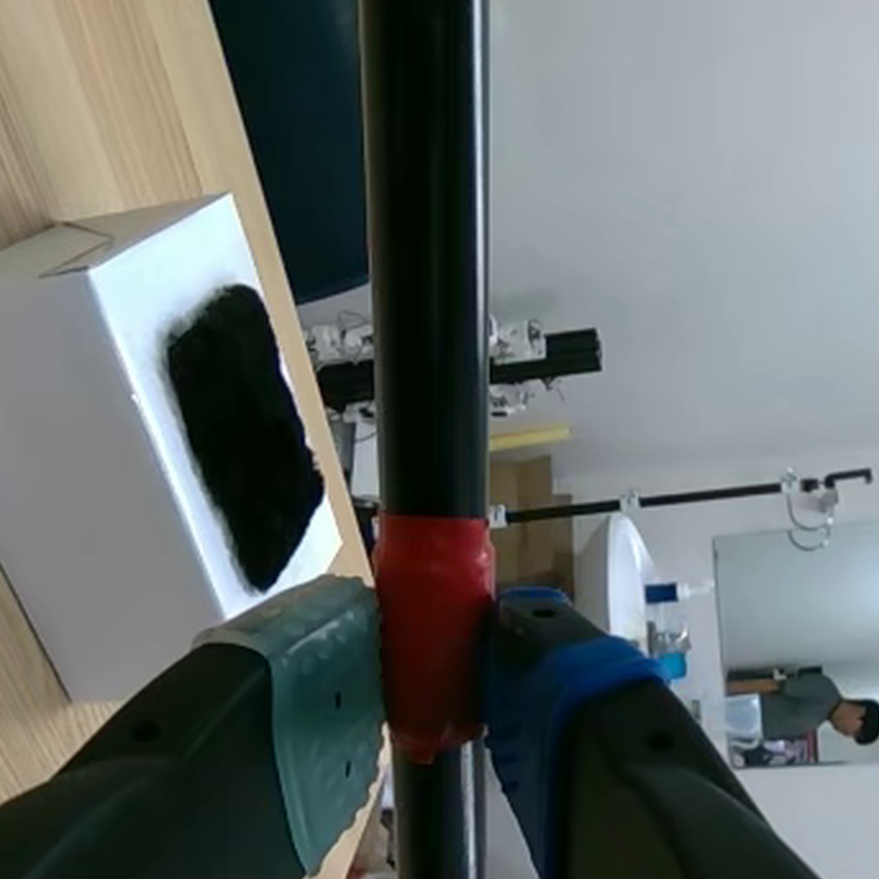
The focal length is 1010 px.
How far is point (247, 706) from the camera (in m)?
0.093
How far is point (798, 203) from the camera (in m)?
1.887
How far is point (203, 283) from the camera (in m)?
0.341
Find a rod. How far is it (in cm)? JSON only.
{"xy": [421, 344], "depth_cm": 10.6}
